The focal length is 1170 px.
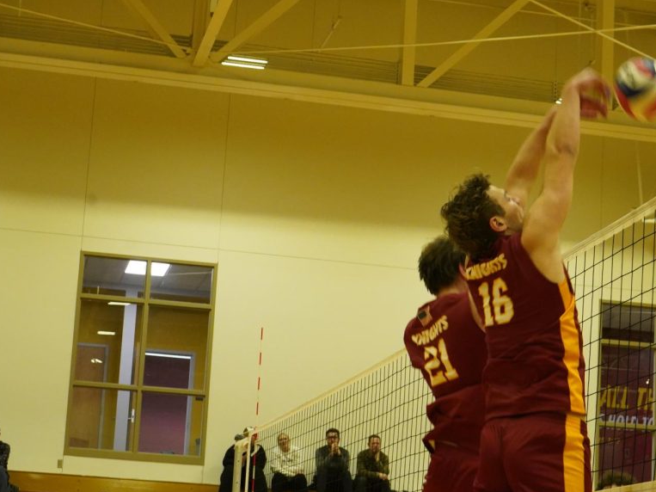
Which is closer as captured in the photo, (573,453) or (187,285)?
(573,453)

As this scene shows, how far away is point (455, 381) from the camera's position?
17.7 ft

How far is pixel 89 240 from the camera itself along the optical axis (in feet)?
65.7

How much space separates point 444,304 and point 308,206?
15273 mm

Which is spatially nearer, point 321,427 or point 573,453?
point 573,453

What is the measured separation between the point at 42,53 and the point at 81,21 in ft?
6.35

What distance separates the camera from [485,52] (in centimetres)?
2162

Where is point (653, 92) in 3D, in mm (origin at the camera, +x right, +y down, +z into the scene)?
(1358, -641, 4801)

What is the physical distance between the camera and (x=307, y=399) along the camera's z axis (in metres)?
20.0

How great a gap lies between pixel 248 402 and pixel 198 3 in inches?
262

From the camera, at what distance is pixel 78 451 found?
19.4m

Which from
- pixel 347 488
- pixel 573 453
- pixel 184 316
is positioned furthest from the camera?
pixel 184 316

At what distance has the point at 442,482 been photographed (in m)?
5.35

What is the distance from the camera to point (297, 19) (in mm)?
21060

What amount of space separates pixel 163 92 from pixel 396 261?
5037mm

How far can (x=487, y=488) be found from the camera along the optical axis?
4375 mm

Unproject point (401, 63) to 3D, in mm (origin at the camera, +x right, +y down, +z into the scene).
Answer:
(1184, -2922, 18654)

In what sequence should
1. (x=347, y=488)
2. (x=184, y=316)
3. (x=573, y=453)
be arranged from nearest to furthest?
(x=573, y=453) < (x=347, y=488) < (x=184, y=316)

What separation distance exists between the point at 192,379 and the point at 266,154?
4134 millimetres

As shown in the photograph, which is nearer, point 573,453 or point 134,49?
point 573,453

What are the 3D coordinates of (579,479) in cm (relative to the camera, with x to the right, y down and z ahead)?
(92, 86, 422)

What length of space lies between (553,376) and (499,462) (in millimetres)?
382

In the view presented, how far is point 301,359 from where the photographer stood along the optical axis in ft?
66.1
